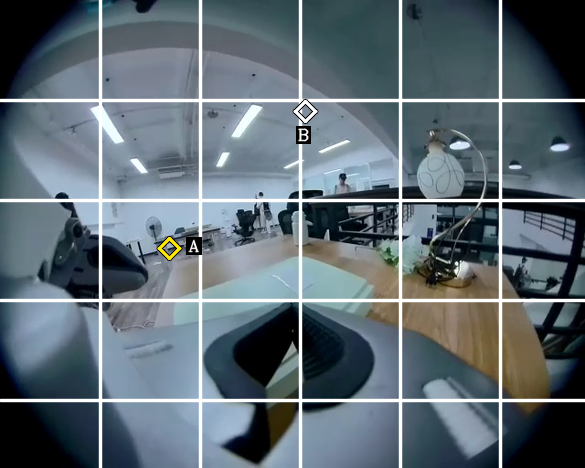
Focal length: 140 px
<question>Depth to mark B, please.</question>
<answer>3.15 metres</answer>
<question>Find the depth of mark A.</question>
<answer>4.25 metres</answer>
